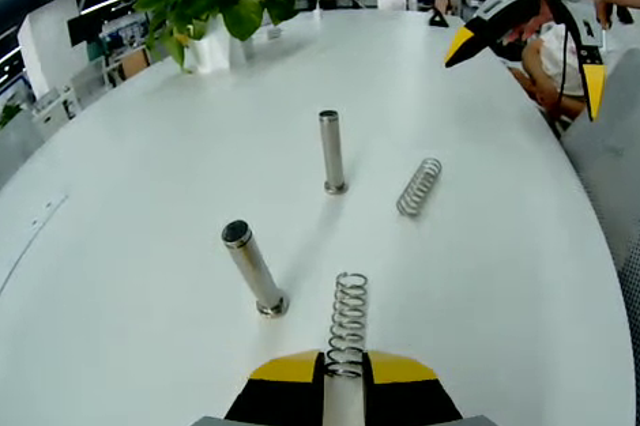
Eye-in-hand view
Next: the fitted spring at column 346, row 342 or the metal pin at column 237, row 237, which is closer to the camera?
The closer one is the metal pin.
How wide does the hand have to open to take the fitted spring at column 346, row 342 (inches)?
0.7 in, roughly.
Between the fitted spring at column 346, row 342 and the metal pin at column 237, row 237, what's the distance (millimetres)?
It comes to 69 mm.
